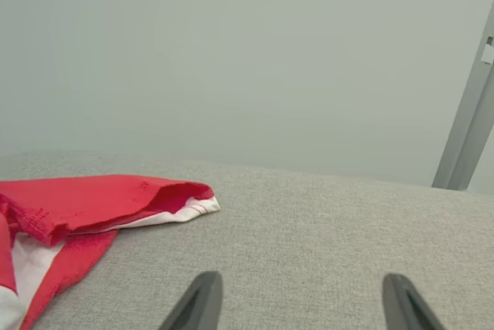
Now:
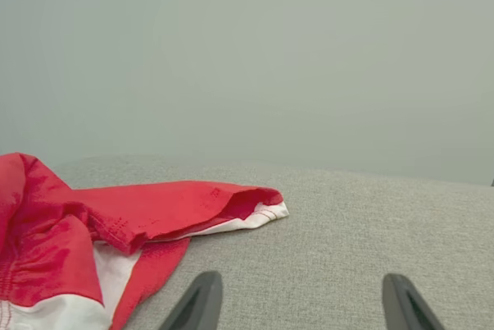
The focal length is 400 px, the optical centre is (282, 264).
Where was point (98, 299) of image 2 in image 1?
[11, 286]
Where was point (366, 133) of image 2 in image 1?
[312, 134]
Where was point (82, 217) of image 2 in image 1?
[2, 208]
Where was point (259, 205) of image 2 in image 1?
[190, 199]
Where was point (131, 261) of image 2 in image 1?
[52, 252]
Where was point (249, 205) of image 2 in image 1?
[179, 199]
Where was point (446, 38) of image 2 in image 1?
[386, 45]
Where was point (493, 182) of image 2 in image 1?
[433, 184]
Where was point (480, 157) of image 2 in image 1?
[420, 159]
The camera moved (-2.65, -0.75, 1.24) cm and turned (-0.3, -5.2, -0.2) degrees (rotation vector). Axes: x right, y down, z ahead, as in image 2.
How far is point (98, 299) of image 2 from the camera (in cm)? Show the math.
Match in image 1: (11, 286)
Lens distortion: too large to triangulate
Depth by eye ≈ 19.8 cm
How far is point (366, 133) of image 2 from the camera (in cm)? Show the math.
Match in image 1: (312, 134)
Lens distortion: small
With the camera's turn undone = (312, 134) rotated by (0.3, 5.2, 0.2) degrees = (349, 130)
Parallax in x = 349 - 366 = -17 px
Pixels from centre = 349 - 282 = 67 px
Depth = (focal length × move right - pixels from centre × move ahead) / parallax = (400 × (-2.65) - 67 × 1.24) / (-17) = (-1060 - 83.08) / (-17) = -1143.08 / (-17) = 67.2 cm
